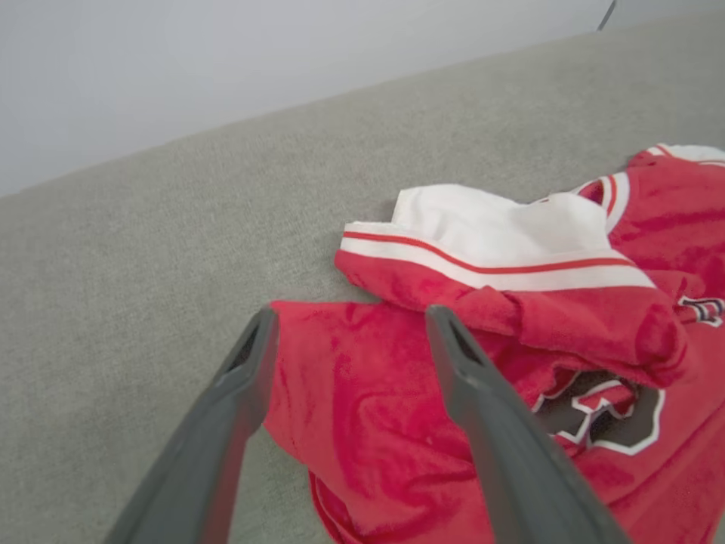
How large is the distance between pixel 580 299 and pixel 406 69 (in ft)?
1.370

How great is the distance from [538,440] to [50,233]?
0.321 metres

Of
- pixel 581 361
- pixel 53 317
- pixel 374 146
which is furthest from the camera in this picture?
pixel 374 146

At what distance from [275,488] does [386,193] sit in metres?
0.193

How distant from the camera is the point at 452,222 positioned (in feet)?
0.708

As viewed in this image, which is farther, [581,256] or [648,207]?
[648,207]

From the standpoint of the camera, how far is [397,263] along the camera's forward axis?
196 mm

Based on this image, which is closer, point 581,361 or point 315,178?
point 581,361

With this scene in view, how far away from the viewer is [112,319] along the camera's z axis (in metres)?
0.221

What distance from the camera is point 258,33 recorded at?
1.192ft

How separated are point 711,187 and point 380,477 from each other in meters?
0.263

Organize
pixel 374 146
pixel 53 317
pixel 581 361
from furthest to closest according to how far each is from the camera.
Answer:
pixel 374 146
pixel 53 317
pixel 581 361

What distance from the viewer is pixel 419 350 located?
20.4 centimetres

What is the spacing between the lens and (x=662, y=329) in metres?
0.151

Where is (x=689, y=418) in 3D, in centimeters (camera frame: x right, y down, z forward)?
(15.6, 7.0, 17.3)

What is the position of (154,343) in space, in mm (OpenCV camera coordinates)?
(-122, 42, 214)

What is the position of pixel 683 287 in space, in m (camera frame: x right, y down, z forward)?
(0.182, 0.009, 0.207)

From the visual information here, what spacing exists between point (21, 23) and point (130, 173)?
0.154 meters

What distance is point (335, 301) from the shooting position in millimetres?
225

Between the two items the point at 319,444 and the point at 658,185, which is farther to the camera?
the point at 658,185

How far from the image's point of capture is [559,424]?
6.90 inches

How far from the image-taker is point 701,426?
17.8 centimetres

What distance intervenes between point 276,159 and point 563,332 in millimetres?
229
